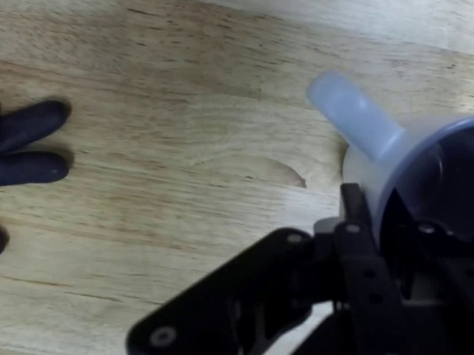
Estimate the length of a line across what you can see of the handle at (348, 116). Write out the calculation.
True span ≈ 1.9 cm
Opposite edges: (337, 129), (367, 97)
Span in pixels = √((367 − 337)² + (129 − 97)²) = 44 px
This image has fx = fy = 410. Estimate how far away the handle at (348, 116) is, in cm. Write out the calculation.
Distance = focal length × true span ÷ span in pixels = 410 × 1.9 ÷ 44 = 17.7 cm
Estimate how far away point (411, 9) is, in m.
0.249
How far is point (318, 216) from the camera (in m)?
0.273
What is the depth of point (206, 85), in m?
0.257
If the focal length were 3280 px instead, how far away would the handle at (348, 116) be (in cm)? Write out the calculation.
Distance = focal length × true span ÷ span in pixels = 3280 × 1.9 ÷ 44 = 141.6 cm
